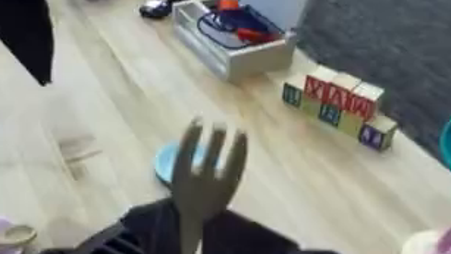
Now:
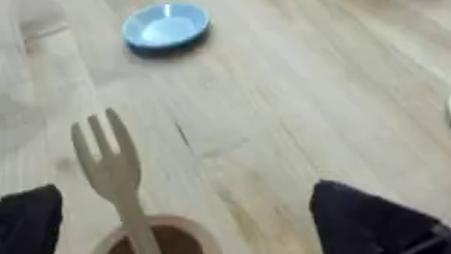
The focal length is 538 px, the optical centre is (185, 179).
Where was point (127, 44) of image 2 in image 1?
[158, 179]
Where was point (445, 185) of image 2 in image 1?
out of view
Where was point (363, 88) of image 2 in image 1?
[342, 239]
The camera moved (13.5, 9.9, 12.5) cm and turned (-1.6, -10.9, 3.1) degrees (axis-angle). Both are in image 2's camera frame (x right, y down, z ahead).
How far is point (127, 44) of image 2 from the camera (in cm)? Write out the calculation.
Same point in image 1: (158, 179)
Lens distortion: small
With the camera's turn undone = (158, 179) rotated by (1.6, 10.9, -3.1) degrees = (260, 163)
Disparity in x = 260 - 127 = 133 px
Pixels from centre = 260 - 185 = 75 px
Depth = (focal length × move right - pixels from centre × move ahead) / disparity = (538 × 13.5 - 75 × 12.5) / 133 = (7263 - 937.5) / 133 = 6325.5 / 133 = 47.6 cm
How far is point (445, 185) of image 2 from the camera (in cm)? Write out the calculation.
Same point in image 1: out of view, so can't triangulate
Estimated depth ≈ 30.2 cm
